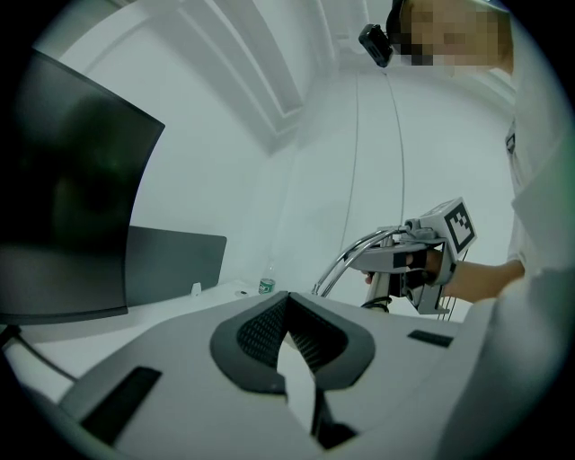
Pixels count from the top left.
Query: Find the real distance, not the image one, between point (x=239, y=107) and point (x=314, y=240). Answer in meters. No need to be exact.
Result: ~0.78 m
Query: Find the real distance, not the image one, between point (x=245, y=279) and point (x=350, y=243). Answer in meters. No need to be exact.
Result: ~0.65 m
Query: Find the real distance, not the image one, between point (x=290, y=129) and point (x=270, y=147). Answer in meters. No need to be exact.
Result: ~0.21 m
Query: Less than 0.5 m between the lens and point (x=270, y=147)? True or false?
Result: false
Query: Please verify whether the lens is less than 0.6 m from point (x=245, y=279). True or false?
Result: false
